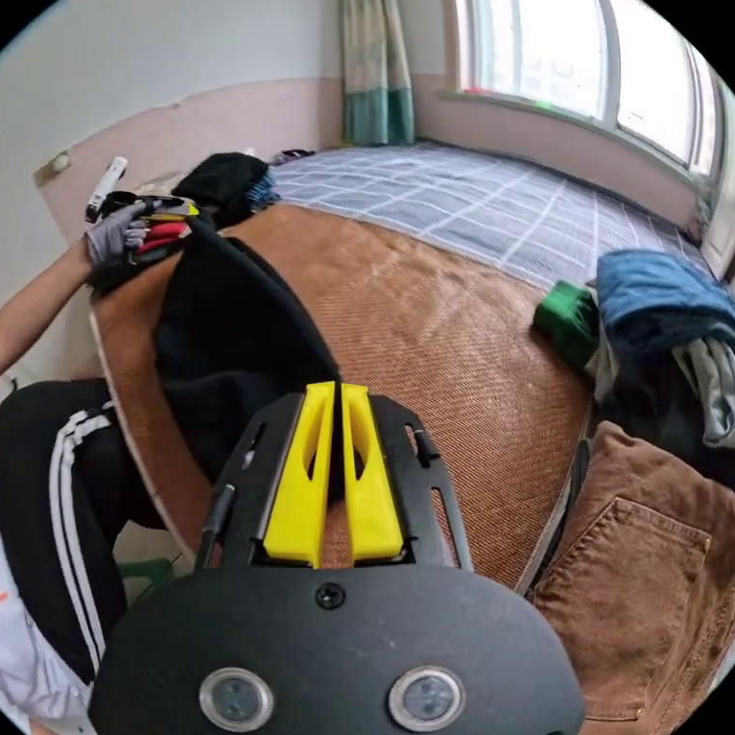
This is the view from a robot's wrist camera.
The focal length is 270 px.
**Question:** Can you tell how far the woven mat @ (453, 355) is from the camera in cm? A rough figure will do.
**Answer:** ~37 cm.

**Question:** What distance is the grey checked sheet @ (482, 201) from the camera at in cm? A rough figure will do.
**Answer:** ~78 cm.

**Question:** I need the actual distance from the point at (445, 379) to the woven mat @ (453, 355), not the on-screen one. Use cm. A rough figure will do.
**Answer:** ~5 cm.

